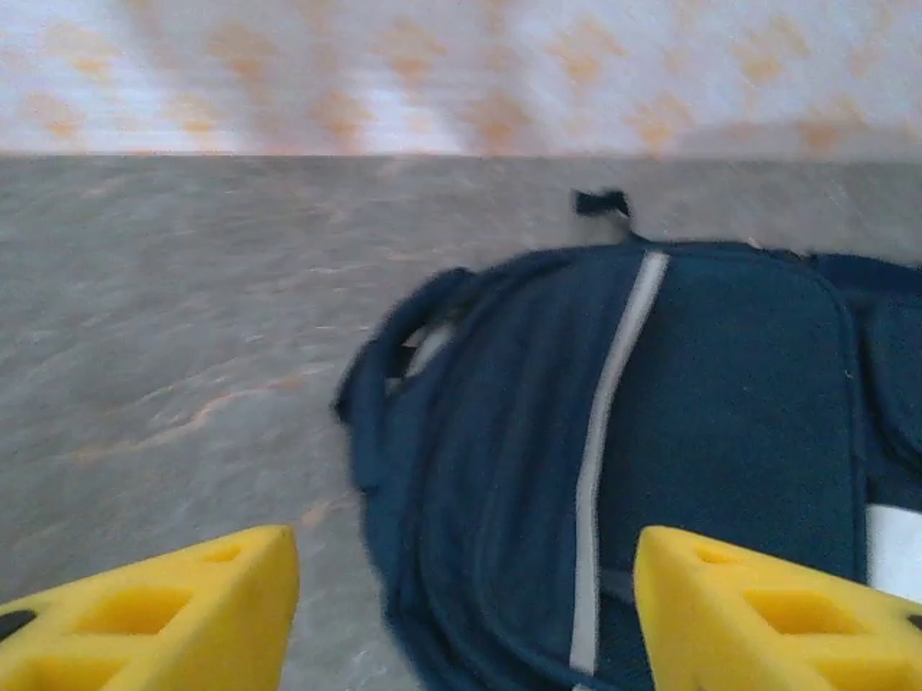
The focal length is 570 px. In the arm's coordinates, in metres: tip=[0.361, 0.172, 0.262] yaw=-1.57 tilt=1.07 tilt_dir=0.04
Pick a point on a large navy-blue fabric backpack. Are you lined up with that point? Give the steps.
Large navy-blue fabric backpack: at (549, 403)
Spot straight below the gripper: (501, 663)
Error right in the picture ≈ 0.028 m
Error up in the picture ≈ 0.111 m
Picture right, in the arm's axes = (cos(yaw), sin(yaw)) = (cos(-1.57), sin(-1.57)) = (0.001, -1.000)
Picture up, in the arm's axes = (-sin(yaw), cos(yaw)) = (1.000, 0.001)
Move = error right × picture right + error up × picture up = 0.028 × (0.001, -1.000) + 0.111 × (1.000, 0.001) = (0.111, -0.028) m
New position = tip + move = (0.361, 0.172) + (0.111, -0.028) = (0.472, 0.144) m
Length of the move = √(0.111² + (-0.028)²) = 0.114 m
Lined up (within 0.02 m)? 0.114 ≥ 0.02, so no
